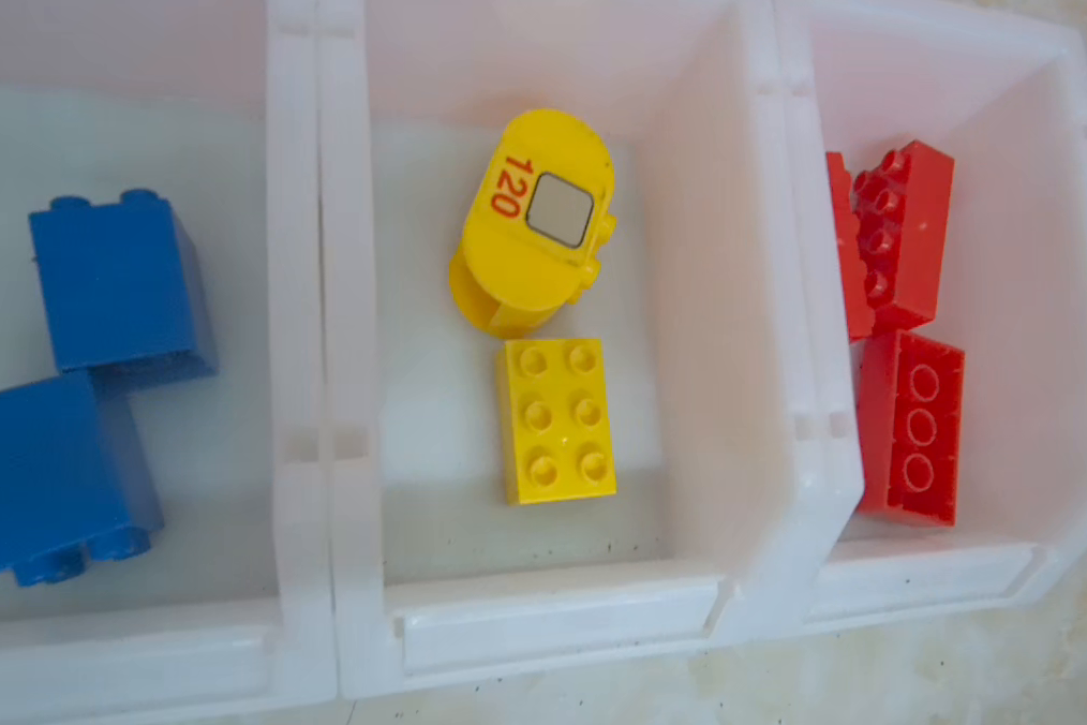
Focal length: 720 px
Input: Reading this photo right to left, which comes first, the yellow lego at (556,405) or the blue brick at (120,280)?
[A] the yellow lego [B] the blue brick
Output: A
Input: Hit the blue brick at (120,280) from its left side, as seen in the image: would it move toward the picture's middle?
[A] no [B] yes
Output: B
